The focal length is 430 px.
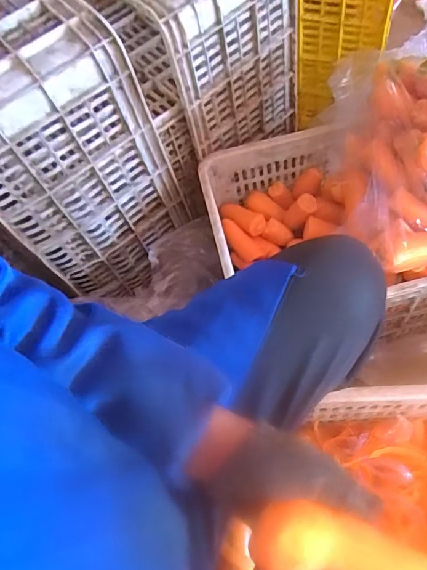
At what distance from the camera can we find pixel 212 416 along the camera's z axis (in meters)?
0.327

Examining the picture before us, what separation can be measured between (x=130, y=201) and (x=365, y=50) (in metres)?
0.555

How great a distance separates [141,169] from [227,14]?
0.260 metres

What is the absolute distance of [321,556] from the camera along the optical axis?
0.255 m

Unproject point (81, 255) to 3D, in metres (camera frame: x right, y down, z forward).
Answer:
(-0.220, -0.040, 0.820)

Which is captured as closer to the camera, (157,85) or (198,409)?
(198,409)

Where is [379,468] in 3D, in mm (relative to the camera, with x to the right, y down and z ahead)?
(244, 269, 558)

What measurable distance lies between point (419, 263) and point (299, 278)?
30.8 cm

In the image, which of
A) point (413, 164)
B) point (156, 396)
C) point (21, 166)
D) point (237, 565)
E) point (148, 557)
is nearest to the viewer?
point (148, 557)

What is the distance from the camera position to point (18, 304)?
1.191 feet

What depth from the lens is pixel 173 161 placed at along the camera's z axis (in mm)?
835

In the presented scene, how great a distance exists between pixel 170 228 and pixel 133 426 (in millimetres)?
616

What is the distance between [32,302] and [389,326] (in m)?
0.640

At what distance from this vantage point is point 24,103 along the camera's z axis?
2.053 feet

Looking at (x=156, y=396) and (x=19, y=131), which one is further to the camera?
(x=19, y=131)

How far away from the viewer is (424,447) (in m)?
0.578

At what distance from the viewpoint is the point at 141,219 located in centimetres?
85.3

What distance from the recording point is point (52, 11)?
2.252ft

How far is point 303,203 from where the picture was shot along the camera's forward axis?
800 mm

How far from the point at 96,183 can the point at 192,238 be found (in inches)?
7.92

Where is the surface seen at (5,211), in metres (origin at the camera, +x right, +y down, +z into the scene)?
(-0.289, -0.095, 0.708)

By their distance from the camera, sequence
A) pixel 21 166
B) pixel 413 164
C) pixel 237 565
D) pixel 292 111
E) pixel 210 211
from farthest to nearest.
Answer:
pixel 292 111 > pixel 210 211 > pixel 21 166 > pixel 413 164 > pixel 237 565

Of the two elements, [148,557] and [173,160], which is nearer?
[148,557]
